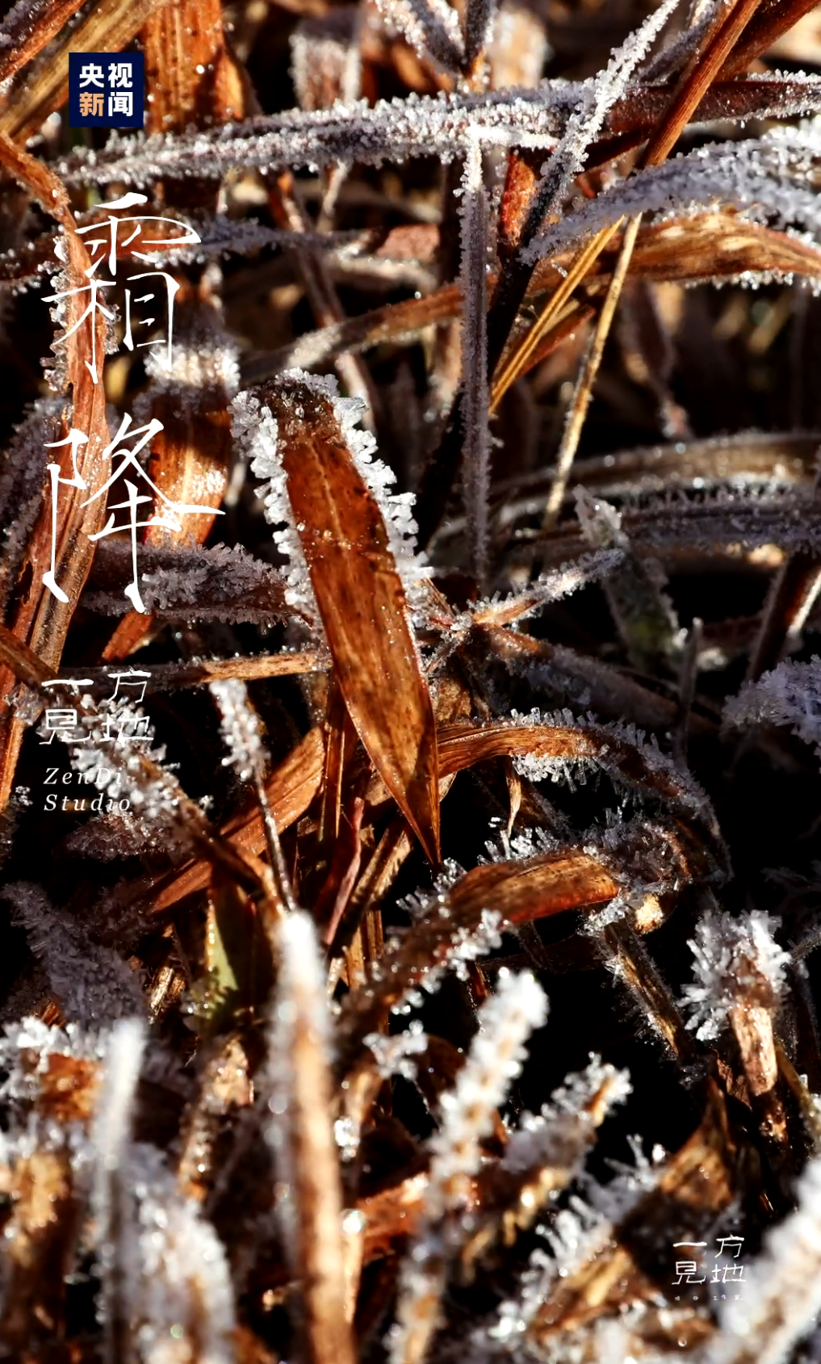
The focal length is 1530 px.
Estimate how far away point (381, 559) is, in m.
0.147
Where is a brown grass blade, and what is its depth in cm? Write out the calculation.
Location: (360, 603)
Opposite edges: (295, 382), (438, 861)
Size in pixels = √((438 - 295)² + (861 - 382)²) = 500 px
Physical size ≈ 4.8 cm
Distance = focal length · physical size / size in pixels = 1530 · 4.8 / 500 = 14.7 cm
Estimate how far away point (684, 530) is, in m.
0.175
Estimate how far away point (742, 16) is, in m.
0.152
